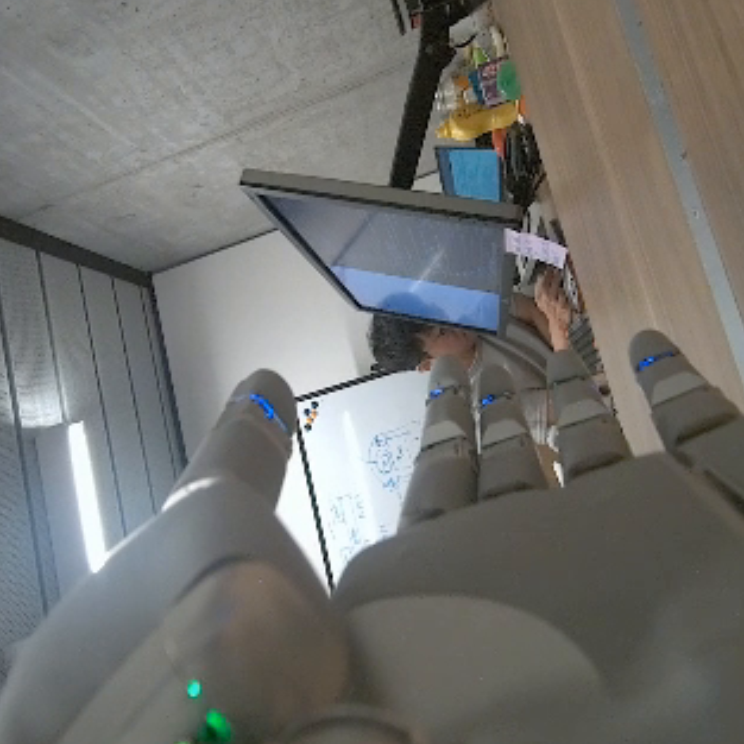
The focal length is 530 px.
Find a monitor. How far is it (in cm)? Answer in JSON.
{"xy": [402, 246], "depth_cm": 75.9}
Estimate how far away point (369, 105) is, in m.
1.762
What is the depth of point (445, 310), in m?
1.000
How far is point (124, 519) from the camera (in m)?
1.980
